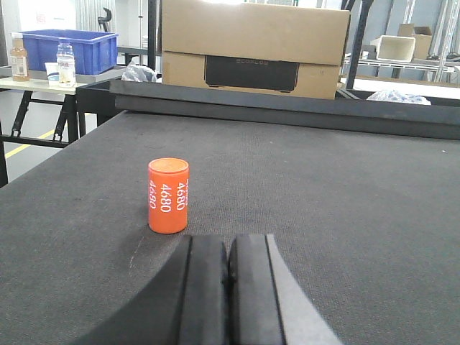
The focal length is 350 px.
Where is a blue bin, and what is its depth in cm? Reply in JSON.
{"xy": [88, 54], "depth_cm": 147.6}
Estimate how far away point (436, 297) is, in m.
0.34
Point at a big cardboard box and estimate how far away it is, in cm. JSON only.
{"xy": [251, 47], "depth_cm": 88.4}
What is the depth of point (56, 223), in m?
0.42
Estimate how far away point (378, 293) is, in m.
0.34
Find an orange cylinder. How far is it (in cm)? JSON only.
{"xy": [169, 196], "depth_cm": 38.8}
